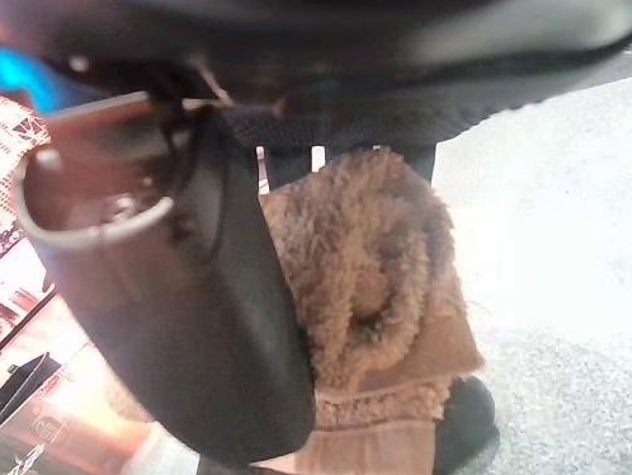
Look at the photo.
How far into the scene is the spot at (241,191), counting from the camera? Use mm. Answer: That's 64 mm.
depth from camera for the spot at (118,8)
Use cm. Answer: Roughly 4.5 cm from the viewpoint.
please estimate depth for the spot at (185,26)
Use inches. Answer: 1.9 in.
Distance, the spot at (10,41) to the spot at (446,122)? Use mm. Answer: Approximately 66 mm.
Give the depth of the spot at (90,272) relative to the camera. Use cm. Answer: Roughly 5.3 cm from the viewpoint.
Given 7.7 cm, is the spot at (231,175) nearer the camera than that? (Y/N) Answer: Y
